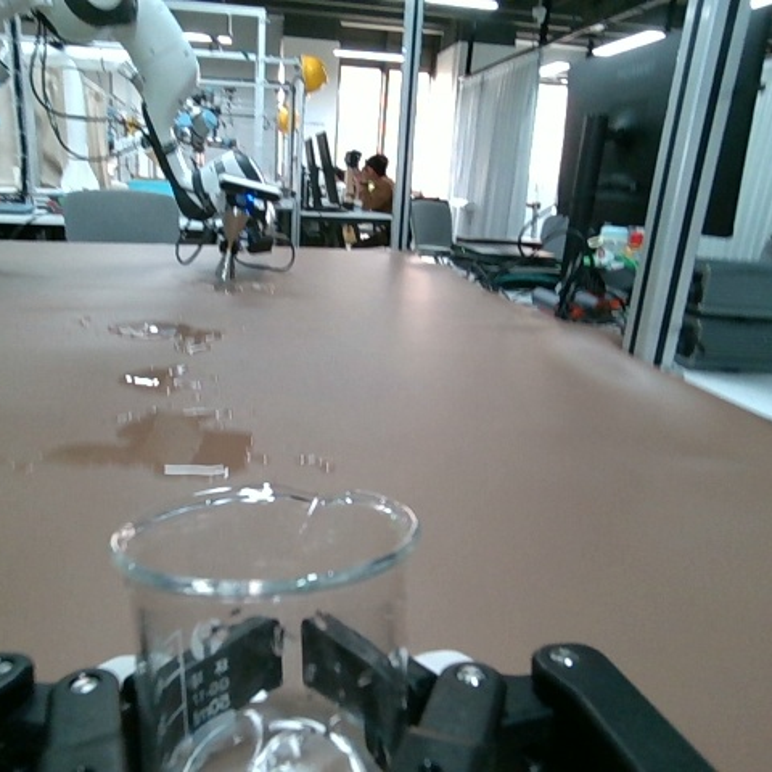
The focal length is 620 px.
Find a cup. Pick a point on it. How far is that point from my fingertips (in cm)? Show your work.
Where the fingertips would meet: at (297, 615), depth ≈ 16.4 cm
Cup: at (267, 591), depth ≈ 9.7 cm
Ahead = object depth − fingertip depth = 9.7 − 16.4 = -6.7 cm
Right of the fingertips ≈ 0.0 cm
Down from the fingertips ≈ -2.8 cm
Total distance = √(ahead² + right² + down²) = √((-6.7)² + 0.0² + (-2.8)²) = 7.3 cm
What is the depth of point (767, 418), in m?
0.542
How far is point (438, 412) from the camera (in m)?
0.524
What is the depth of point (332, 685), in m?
0.101
